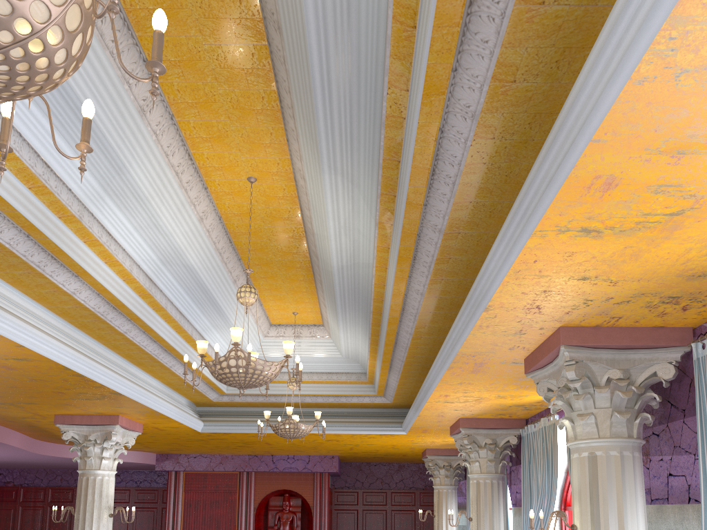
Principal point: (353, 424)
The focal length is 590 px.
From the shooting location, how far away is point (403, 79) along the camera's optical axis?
126 inches

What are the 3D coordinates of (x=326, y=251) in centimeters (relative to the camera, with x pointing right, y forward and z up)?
(-29, 635, 185)

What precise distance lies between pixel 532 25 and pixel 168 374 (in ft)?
24.7

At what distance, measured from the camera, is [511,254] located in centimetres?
347

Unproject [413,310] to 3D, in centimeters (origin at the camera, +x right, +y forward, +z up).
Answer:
(62, 611, 118)

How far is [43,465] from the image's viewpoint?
16.9 metres

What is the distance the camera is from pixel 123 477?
18.4m

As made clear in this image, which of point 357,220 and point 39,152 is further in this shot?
point 357,220

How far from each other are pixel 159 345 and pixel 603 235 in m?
6.02

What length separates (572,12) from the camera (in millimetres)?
2415

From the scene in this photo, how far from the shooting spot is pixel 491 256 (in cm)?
369

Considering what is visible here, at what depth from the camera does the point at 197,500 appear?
16.4 meters

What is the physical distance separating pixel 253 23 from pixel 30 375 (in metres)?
4.57

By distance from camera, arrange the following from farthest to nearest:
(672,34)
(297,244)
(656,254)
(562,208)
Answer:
(297,244) → (656,254) → (562,208) → (672,34)

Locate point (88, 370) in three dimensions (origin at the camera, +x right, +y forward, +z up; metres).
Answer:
(-2.98, 6.66, 0.60)

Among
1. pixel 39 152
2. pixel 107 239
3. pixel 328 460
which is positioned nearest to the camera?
pixel 39 152

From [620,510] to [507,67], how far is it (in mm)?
3406

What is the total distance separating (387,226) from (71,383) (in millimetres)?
4429

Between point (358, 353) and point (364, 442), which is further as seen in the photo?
point (364, 442)

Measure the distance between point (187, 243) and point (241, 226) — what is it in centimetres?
76

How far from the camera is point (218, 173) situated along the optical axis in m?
5.64

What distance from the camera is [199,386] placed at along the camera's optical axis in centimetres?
1009
